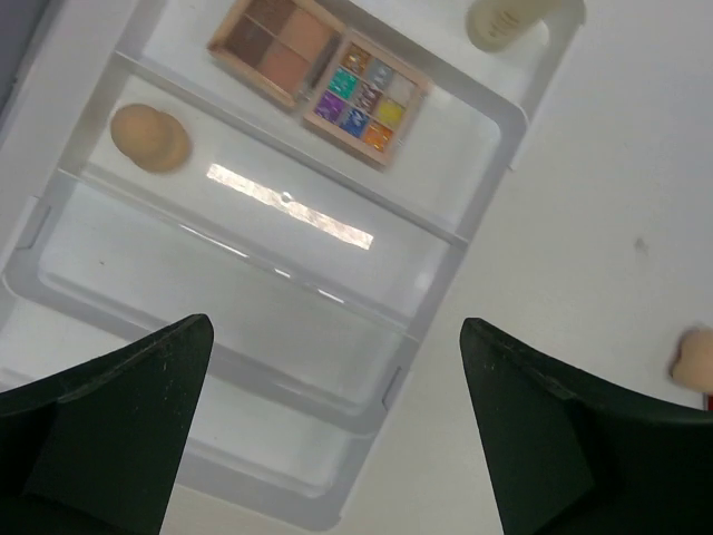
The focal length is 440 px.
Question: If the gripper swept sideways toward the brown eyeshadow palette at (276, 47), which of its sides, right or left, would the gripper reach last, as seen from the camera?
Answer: left

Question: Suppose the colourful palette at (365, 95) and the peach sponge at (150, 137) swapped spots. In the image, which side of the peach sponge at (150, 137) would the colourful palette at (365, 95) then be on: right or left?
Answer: left

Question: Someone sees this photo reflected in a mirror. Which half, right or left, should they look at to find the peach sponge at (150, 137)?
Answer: right

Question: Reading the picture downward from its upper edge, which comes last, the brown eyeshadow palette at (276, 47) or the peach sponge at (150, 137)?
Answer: the peach sponge

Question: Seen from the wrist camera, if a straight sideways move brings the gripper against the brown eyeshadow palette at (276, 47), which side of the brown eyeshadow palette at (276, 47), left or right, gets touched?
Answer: right

